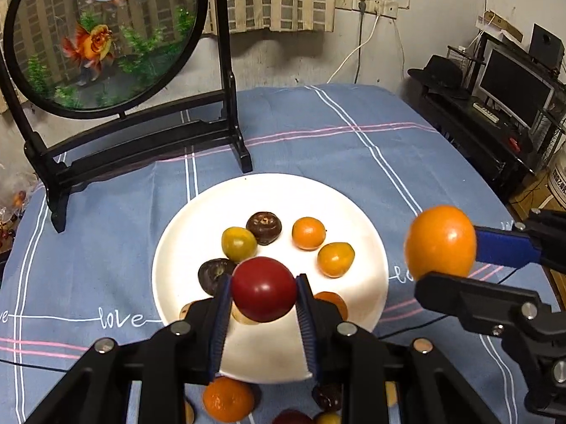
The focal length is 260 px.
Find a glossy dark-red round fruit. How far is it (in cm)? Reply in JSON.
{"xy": [263, 286], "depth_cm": 10.6}
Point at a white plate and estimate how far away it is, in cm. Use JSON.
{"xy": [258, 354], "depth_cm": 22.3}
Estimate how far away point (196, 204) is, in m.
0.316
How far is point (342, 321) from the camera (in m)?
0.085
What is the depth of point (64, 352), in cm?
20.5
